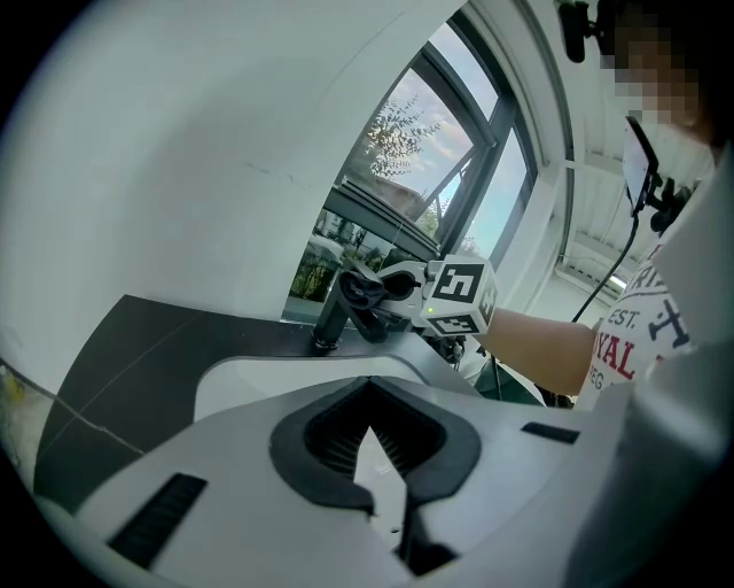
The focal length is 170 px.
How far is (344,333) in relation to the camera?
1.398 feet

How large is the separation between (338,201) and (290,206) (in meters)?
0.342

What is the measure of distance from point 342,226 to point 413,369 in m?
0.607

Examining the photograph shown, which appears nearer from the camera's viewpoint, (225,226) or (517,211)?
(225,226)

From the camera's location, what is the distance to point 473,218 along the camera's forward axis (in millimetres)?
884

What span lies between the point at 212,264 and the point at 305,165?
24.2cm

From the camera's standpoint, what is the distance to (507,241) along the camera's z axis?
52.61 inches

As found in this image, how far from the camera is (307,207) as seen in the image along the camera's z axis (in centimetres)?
29.1

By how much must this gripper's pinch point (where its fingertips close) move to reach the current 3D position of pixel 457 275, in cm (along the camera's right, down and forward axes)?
(9.9, -7.5, 8.2)

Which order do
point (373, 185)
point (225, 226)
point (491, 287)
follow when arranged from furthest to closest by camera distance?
point (373, 185) → point (225, 226) → point (491, 287)

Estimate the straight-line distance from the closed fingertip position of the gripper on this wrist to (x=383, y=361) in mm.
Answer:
336

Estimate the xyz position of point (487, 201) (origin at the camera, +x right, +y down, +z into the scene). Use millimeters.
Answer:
(894, -680, 1038)

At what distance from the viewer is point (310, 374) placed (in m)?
0.289

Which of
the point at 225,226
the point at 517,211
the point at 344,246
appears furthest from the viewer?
the point at 517,211

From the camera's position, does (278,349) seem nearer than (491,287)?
No

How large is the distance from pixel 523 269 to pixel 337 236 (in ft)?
5.339

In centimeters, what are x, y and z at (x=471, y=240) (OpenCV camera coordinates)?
(79.9, -40.3, 117.3)

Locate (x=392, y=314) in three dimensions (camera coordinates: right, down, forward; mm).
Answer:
(39, 32, 259)

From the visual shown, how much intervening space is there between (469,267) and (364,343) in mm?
319

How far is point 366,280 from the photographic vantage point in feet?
0.831

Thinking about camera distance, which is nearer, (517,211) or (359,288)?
(359,288)

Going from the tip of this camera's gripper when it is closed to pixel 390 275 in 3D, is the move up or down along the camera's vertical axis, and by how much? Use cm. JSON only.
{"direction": "up", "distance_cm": 8.5}

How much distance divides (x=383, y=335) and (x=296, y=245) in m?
0.234

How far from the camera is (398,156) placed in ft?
2.079

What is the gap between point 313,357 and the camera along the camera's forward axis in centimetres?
30.6

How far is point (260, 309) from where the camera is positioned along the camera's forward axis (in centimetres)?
33.4

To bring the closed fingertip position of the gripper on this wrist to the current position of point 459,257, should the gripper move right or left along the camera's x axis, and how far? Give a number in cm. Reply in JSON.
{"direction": "right", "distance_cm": 11.0}
